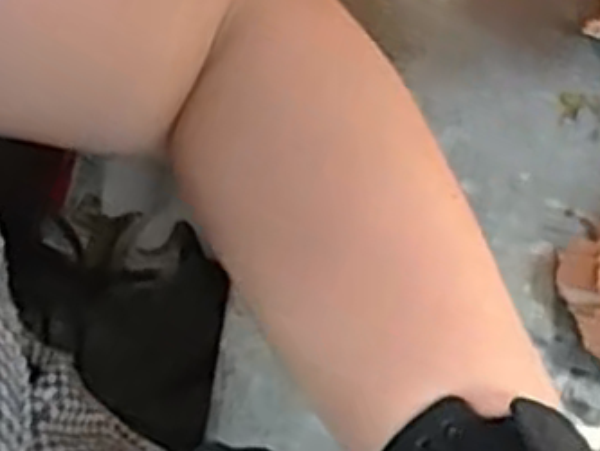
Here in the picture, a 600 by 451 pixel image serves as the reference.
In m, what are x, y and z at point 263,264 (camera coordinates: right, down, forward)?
(-0.010, 0.010, 0.308)

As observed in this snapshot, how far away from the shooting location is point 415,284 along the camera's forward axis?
0.919ft

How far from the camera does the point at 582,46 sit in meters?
0.576

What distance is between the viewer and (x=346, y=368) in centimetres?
29.2

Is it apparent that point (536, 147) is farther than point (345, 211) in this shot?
Yes

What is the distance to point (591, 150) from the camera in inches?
21.61

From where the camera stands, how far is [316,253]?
0.297 metres

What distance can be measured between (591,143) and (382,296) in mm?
302

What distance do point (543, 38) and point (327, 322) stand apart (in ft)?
1.119

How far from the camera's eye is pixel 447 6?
604mm

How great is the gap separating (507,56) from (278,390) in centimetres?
21.9

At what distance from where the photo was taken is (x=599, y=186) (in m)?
0.538

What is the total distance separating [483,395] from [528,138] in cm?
31.5

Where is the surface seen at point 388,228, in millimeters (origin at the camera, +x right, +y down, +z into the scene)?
(23, 1, 288)

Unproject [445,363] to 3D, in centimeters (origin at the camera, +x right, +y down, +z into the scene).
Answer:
(3.5, 3.3, 26.8)

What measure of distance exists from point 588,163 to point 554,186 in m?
0.023

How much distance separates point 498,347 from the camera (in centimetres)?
27.0

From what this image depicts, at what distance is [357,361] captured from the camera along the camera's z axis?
0.939 ft
